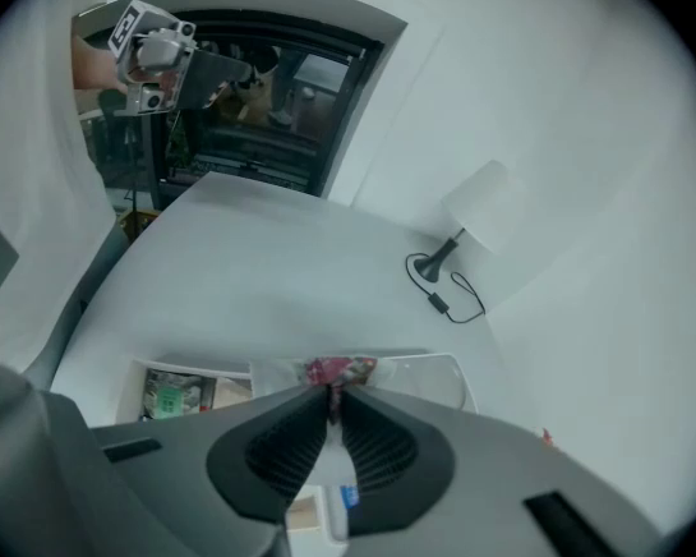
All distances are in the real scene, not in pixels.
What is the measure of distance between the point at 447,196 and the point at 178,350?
0.648 metres

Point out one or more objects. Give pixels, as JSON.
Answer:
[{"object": "small red-and-pink crinkly packet", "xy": [337, 369]}]

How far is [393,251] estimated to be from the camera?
60.8 centimetres

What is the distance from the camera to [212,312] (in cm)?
26.2

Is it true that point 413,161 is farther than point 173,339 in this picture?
Yes

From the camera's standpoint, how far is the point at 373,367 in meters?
0.113

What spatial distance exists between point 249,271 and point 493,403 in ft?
2.133

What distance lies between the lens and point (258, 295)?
31.7 centimetres

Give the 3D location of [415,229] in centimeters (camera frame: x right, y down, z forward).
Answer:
(29.2, -21.3, 80.2)

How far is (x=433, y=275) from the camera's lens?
578mm

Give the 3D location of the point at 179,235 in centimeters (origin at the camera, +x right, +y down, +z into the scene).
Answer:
(-35.4, -9.6, 31.9)

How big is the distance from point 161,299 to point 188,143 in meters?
1.353

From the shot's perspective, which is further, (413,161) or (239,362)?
(413,161)

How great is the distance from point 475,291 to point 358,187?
585 millimetres

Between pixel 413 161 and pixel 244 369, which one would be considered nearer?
pixel 244 369

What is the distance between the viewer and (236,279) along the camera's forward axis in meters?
0.319

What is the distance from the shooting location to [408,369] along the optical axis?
244 millimetres

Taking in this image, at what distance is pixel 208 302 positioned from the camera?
0.881 feet
